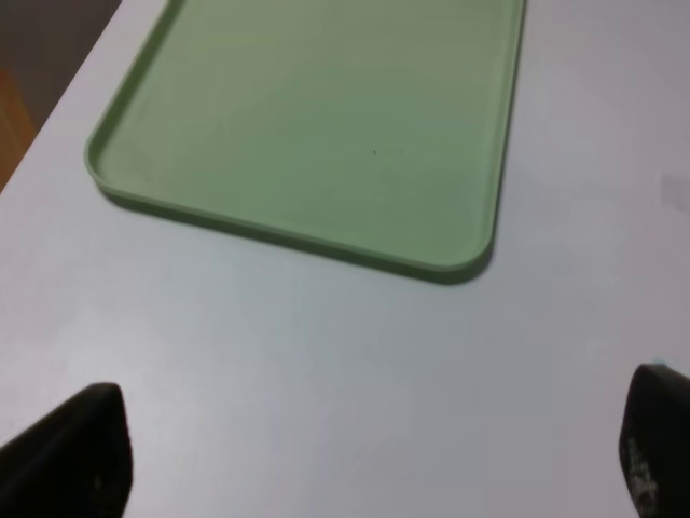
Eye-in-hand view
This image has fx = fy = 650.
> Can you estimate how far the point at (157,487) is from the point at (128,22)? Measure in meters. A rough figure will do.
0.34 metres
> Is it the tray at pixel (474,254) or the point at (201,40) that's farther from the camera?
the point at (201,40)
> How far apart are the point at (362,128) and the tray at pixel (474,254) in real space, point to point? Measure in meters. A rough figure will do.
0.12 metres
